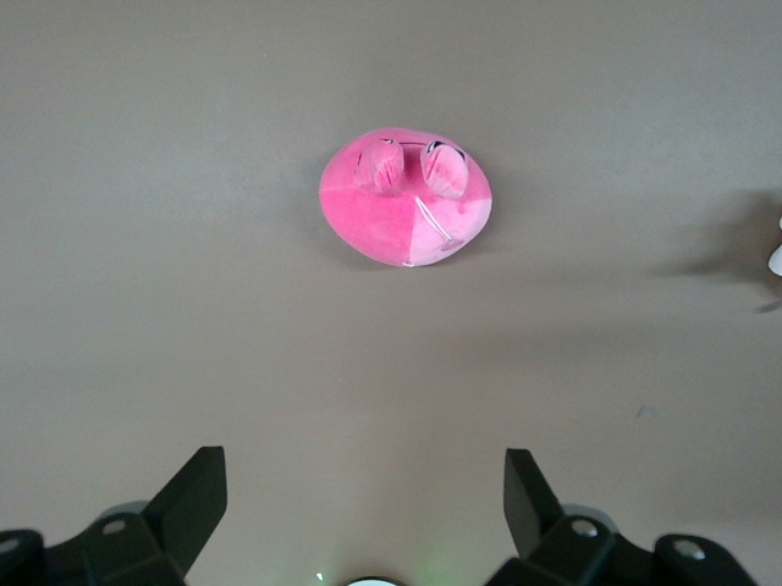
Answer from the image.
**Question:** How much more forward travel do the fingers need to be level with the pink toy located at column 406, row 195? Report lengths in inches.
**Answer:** Estimated 12.0 inches.

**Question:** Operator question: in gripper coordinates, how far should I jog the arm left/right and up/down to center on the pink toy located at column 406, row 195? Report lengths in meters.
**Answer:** You'd move 0.021 meters to the right and 0.135 meters up.

